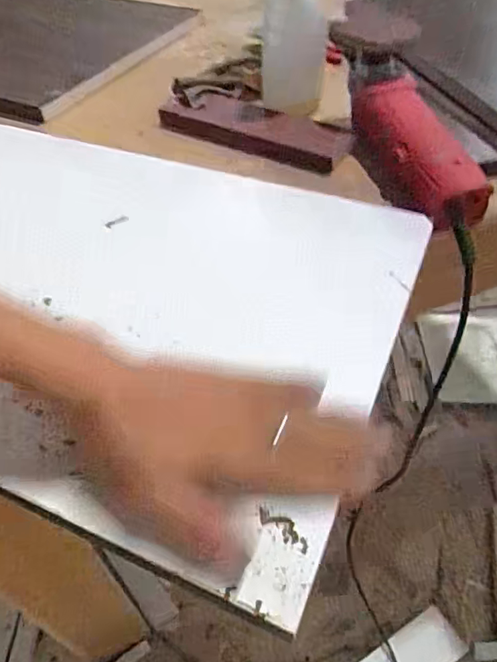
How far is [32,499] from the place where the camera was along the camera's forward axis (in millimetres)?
292

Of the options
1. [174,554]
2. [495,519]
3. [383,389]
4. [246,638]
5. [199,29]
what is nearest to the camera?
[174,554]

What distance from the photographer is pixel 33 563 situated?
3.378 feet

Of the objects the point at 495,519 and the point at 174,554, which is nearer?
the point at 174,554

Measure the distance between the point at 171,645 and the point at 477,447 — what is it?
2.533 ft

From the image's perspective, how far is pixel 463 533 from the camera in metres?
1.026

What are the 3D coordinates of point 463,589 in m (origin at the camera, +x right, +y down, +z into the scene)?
(0.406, 0.487, 0.974)

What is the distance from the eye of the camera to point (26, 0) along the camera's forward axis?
94.1 cm

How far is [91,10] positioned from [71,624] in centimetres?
115.4

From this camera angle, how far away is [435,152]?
1.528ft

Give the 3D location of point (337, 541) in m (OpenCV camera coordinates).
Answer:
(0.176, 0.413, 1.009)

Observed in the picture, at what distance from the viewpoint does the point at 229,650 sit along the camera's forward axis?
91.9cm

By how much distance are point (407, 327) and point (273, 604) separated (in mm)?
1213

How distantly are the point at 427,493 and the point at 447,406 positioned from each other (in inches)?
10.50

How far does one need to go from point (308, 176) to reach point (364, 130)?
3.14 inches

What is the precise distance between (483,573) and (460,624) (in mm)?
108

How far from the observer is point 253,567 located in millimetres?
266

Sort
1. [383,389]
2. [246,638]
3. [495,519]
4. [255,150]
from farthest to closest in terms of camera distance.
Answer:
[383,389], [495,519], [246,638], [255,150]

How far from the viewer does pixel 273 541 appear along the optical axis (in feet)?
0.898

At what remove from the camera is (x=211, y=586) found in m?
0.260

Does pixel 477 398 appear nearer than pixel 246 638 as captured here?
No

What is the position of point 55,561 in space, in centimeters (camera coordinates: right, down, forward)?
(-38.7, 46.2, 103.2)

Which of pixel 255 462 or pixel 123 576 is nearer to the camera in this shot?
pixel 255 462
